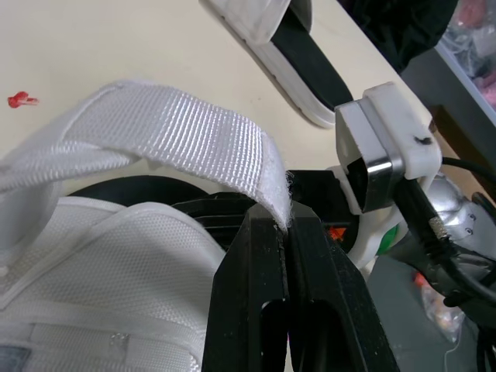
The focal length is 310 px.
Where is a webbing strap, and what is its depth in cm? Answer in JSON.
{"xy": [177, 131], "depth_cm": 7.0}
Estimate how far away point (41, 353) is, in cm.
10.2
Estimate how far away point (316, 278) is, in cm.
6.1
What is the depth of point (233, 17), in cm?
31.4
